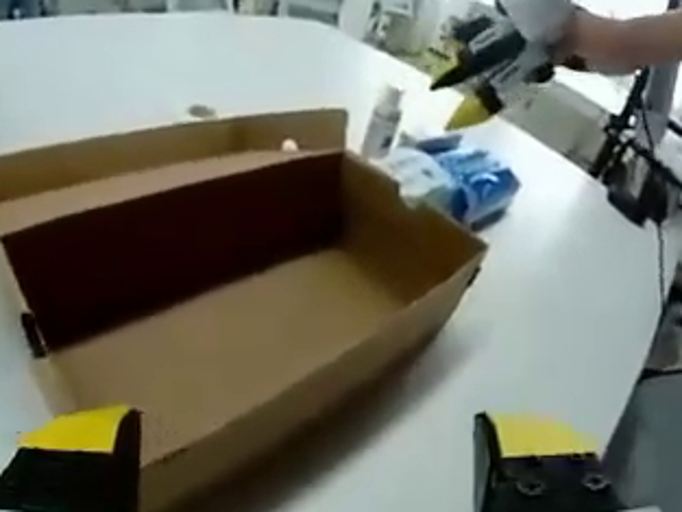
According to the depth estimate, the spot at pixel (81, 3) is 236.1 centimetres from the camera.
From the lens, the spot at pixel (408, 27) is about 458.9 centimetres away.
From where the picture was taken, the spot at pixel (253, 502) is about 22.9 centimetres away.
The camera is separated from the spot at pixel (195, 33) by 88.5 centimetres.
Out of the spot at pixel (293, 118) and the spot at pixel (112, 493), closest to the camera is the spot at pixel (112, 493).
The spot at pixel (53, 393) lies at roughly 22.5 centimetres from the camera.
